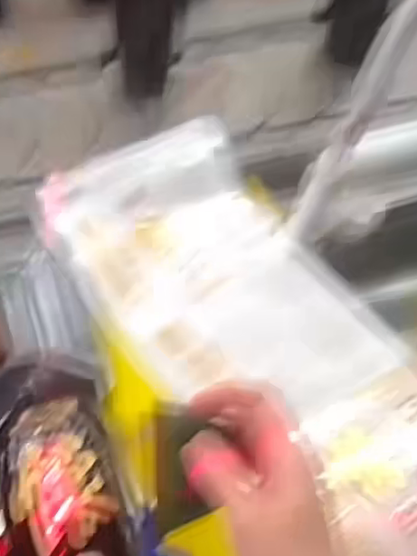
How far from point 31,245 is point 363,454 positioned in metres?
0.393

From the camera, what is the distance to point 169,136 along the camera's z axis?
0.729 meters

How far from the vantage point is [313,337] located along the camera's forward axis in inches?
22.61

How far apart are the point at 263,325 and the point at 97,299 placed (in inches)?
6.43

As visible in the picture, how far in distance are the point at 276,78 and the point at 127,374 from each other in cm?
46.5

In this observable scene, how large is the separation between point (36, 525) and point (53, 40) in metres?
0.739

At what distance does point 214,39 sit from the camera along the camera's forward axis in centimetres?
91.3

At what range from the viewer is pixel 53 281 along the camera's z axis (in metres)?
0.624

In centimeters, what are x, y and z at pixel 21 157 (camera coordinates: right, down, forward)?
(-21.5, -13.4, 72.3)

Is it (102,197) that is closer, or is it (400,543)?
(400,543)

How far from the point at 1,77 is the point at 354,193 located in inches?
18.98

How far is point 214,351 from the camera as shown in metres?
0.574

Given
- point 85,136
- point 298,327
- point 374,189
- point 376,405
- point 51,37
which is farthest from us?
point 51,37

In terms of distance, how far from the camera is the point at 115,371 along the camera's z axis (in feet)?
1.800

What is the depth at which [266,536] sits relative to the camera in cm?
29.7

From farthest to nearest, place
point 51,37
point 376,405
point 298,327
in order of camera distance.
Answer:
point 51,37 → point 298,327 → point 376,405

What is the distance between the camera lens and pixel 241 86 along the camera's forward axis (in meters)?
0.836

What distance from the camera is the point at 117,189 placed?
2.299 ft

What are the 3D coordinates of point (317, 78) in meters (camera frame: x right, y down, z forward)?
(0.131, -0.237, 0.823)

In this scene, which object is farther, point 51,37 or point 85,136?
point 51,37

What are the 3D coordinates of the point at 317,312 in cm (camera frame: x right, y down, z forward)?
(10.3, 3.5, 59.9)

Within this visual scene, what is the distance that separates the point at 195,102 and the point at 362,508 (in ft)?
1.700

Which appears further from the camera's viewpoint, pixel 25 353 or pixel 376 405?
pixel 376 405
